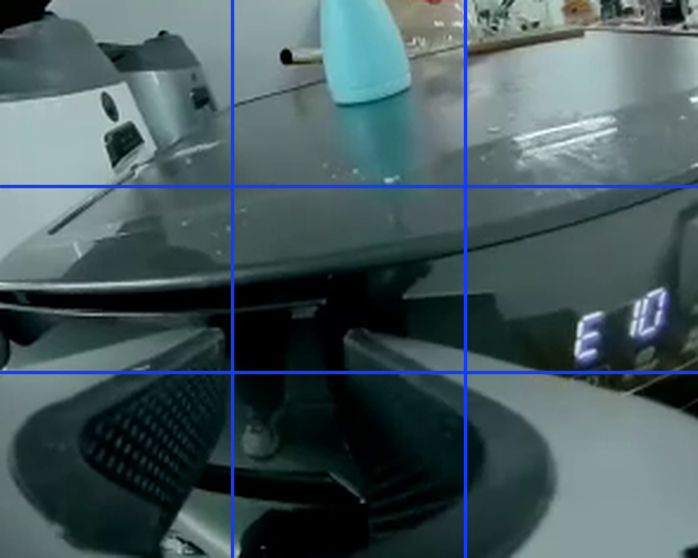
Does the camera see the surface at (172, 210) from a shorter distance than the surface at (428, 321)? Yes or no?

No

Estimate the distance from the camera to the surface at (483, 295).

11 cm

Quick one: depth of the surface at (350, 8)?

26 cm

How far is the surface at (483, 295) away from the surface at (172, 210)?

14 cm

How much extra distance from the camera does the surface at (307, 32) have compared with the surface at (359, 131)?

104 cm

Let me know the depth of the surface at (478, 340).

14 cm

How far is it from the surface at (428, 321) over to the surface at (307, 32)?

152 cm

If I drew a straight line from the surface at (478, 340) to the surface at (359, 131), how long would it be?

13 cm

